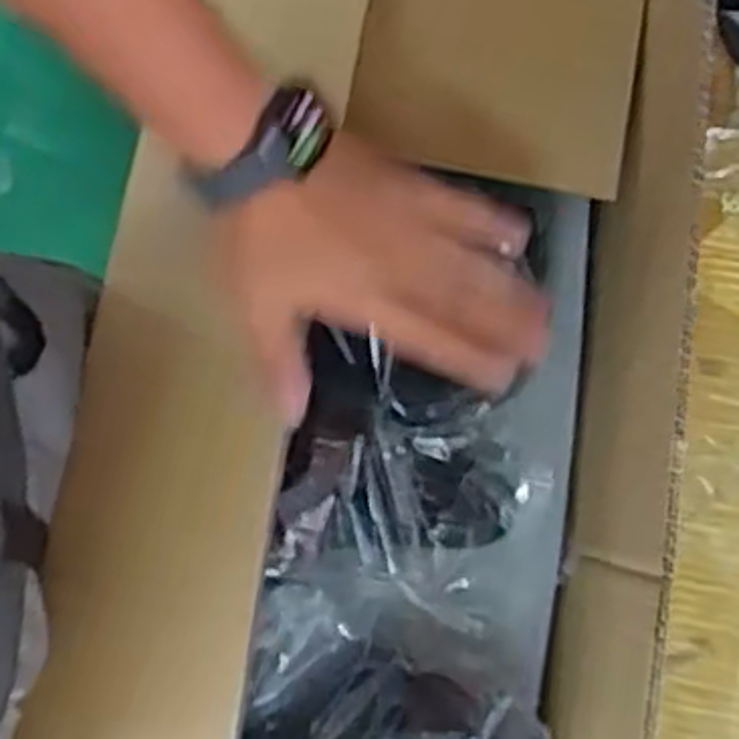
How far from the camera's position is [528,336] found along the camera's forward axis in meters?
0.584

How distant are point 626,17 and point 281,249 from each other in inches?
9.55

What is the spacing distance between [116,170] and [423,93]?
947 mm

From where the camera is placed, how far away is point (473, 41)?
2.145 ft

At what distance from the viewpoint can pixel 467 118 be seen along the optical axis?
26.46 inches

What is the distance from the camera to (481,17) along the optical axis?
0.648m

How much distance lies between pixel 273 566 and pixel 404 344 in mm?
154

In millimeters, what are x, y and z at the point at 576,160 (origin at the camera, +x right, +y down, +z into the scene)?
(124, -125, 665)

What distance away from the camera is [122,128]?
152.8cm

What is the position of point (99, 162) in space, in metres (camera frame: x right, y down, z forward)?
(-0.361, -0.280, 1.546)

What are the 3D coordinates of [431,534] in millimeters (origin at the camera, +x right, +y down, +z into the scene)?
(36, 93, 670)

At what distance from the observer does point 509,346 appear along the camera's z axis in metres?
0.581

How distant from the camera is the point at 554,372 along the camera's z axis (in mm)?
764

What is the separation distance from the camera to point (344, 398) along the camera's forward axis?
0.668 metres

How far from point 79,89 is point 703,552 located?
1172 millimetres

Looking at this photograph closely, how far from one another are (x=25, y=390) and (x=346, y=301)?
159 millimetres

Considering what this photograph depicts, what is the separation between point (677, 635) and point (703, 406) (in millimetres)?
122

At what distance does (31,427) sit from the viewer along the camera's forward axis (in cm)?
57.6
